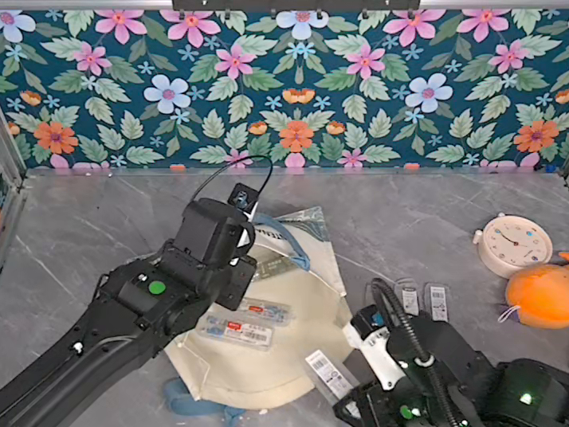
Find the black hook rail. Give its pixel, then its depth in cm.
(272, 3), 93.5 cm
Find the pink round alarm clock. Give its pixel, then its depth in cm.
(504, 244), 108.1 cm
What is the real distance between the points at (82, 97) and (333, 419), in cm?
75.3
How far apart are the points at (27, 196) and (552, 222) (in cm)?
107.1
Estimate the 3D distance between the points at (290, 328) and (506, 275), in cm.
40.5
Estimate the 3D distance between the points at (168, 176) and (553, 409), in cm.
91.2
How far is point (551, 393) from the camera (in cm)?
52.0
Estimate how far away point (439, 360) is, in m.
0.549
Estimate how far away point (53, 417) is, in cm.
54.8
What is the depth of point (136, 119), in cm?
116.6
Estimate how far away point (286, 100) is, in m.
1.139
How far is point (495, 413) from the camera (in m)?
0.520
